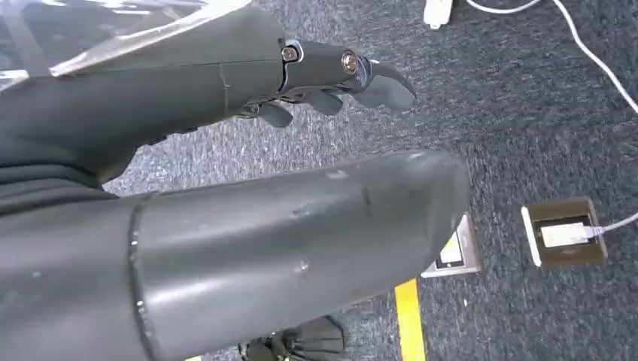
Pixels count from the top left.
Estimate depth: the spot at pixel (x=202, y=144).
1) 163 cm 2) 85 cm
2)
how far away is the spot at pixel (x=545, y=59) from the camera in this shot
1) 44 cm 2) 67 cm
2)
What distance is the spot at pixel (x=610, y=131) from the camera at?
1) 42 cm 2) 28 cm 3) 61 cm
3)
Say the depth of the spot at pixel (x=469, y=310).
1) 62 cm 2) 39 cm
1)
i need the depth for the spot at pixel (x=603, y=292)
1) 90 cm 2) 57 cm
2)
